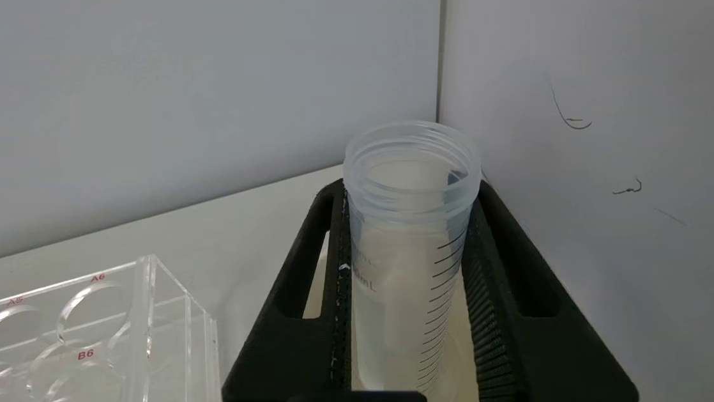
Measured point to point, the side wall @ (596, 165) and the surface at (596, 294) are 7 centimeters apart.
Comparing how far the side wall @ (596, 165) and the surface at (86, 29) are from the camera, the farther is the surface at (86, 29).
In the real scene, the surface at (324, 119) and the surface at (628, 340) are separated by 23 centimeters, point to point.
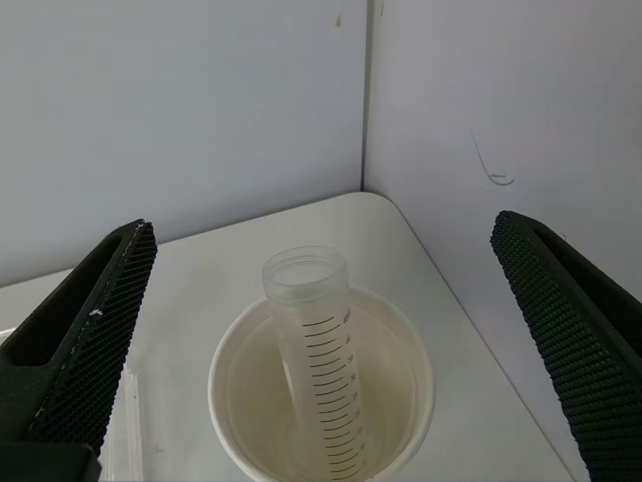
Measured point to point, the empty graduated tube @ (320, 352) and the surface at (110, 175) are 20 centimeters apart.
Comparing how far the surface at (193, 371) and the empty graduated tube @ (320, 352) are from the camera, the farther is the surface at (193, 371).
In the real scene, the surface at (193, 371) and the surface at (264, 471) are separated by 12 centimeters, point to point.
